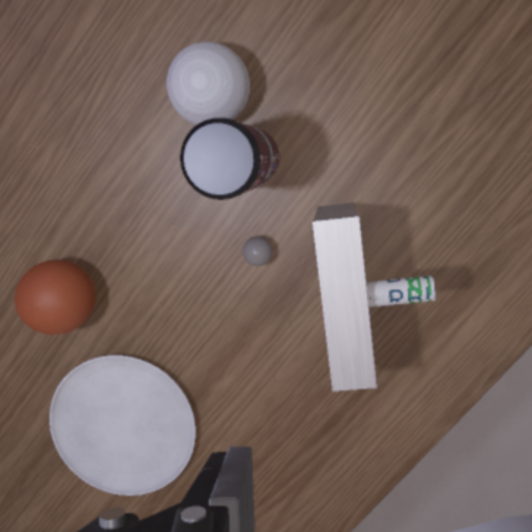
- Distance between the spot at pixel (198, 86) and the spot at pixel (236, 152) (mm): 93
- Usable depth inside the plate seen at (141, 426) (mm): 10
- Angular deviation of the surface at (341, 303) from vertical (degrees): 90
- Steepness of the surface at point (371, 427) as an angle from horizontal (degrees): 0
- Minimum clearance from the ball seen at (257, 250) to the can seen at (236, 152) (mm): 42
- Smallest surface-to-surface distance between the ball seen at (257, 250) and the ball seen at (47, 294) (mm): 137
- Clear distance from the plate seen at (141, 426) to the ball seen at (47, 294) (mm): 38
